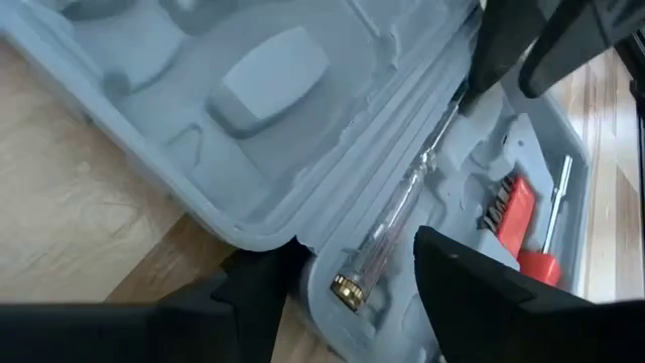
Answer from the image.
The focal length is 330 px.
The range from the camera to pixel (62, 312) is 3.4 cm.
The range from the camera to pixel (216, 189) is 9.3 cm.
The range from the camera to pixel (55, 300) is 7.6 cm.
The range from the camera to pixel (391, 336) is 11.0 cm.
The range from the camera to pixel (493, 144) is 16.0 cm.
